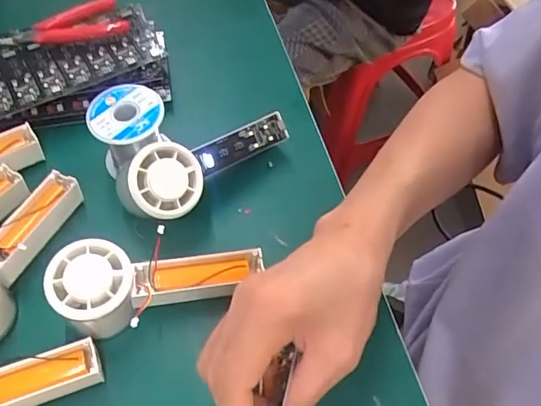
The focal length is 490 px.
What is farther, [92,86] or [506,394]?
[92,86]

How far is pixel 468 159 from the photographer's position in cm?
37.7

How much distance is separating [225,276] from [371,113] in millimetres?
886

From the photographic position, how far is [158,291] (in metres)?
0.345

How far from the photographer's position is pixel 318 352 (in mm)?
280

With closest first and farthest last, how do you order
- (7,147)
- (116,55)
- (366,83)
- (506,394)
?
(506,394) → (7,147) → (116,55) → (366,83)

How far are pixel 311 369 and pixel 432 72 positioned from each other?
107.0 cm

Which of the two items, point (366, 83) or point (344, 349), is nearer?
point (344, 349)

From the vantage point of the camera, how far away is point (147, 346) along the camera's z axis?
360mm

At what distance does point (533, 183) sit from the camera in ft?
1.064

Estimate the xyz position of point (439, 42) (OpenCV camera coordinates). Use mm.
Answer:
(373, -356, 1126)

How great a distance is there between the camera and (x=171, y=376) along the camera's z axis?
35.6cm

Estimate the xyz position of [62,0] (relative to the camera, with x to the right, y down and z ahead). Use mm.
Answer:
(-276, -269, 637)

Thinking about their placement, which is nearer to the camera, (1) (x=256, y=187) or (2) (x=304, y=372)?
(2) (x=304, y=372)

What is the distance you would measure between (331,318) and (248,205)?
180 millimetres

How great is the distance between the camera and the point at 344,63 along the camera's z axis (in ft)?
2.931

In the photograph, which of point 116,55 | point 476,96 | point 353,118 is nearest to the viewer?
point 476,96

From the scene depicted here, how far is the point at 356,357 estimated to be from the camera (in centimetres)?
28.5

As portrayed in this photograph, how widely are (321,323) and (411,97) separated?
1061mm

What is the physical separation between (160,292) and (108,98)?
0.172 m

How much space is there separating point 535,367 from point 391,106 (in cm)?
96.5

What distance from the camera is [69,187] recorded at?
40.1 cm

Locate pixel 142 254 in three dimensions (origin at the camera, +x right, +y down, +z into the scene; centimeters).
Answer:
(-10.5, 4.3, 39.9)
